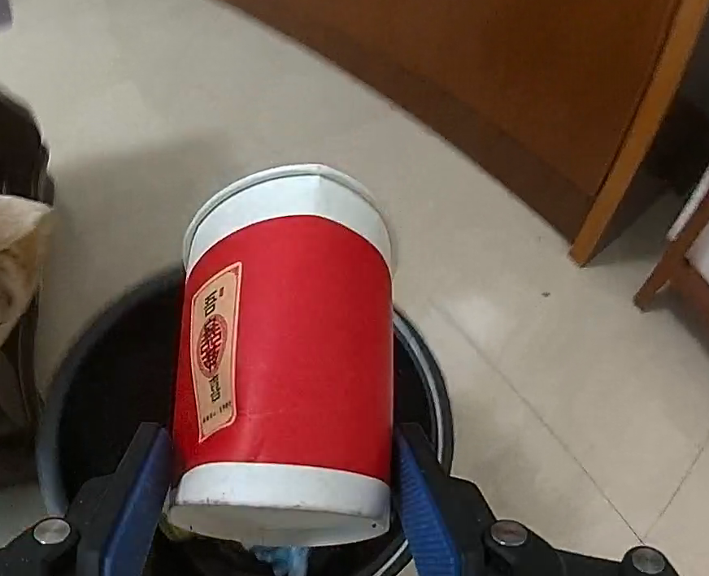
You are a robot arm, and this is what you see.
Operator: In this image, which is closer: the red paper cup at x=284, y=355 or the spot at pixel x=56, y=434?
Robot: the red paper cup at x=284, y=355
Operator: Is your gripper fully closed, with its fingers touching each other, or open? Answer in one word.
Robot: Open
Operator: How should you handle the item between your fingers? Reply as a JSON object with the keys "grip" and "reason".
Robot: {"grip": "gentle, just firm enough to stop it slipping", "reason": "its thin paper-like walls could crumple if squeezed hard"}
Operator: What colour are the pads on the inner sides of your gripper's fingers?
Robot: Dark blue
